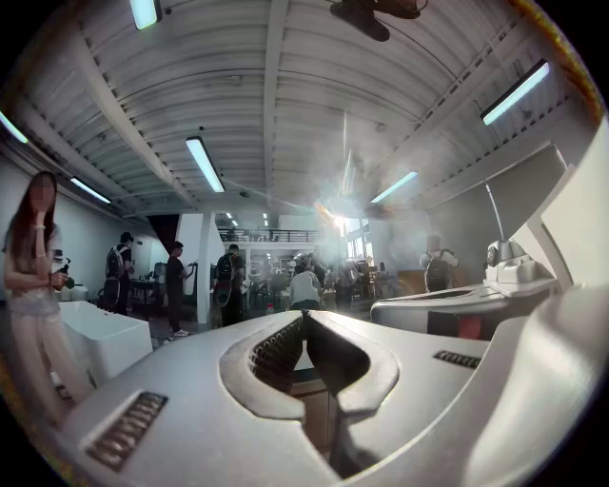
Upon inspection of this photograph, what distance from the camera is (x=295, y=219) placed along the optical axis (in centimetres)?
448.3

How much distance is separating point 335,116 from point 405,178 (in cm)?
171.7

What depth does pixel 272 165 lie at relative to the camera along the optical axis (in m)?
2.299

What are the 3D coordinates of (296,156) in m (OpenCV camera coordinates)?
(-0.138, -1.455, 2.230)

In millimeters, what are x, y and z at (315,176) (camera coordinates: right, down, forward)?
(223, -1353, 2802)

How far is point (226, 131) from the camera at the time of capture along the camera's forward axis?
1.587m

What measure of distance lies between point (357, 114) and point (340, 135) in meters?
0.407

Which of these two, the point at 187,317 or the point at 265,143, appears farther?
the point at 187,317

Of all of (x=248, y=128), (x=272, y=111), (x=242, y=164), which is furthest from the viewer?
(x=242, y=164)

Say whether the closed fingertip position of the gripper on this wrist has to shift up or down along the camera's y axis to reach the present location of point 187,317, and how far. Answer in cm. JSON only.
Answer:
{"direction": "down", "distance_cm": 195.1}

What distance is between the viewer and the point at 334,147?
206.3 cm

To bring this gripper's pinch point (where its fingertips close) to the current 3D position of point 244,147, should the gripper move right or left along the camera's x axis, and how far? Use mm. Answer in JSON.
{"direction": "left", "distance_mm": 958}

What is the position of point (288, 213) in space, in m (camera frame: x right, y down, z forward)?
(-0.424, -0.775, 3.824)

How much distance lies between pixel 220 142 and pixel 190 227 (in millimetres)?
2980

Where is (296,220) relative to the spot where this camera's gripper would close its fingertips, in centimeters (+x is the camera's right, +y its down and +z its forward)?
(-26.4, -74.8, 437.8)

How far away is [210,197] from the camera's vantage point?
3.243m

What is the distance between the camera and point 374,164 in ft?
7.864

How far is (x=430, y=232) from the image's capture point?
345.9cm

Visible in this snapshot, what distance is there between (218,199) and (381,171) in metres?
3.930

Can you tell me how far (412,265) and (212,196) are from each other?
19.381 feet

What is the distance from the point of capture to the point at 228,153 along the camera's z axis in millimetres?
2003

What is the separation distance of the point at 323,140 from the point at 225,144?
58.54 inches

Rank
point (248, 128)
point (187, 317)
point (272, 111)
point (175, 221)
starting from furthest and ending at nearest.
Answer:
point (175, 221), point (187, 317), point (248, 128), point (272, 111)

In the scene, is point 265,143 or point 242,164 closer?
point 265,143

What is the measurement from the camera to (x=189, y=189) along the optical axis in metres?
2.772

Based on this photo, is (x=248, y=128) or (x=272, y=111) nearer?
(x=272, y=111)

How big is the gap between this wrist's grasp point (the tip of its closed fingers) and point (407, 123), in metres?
2.640
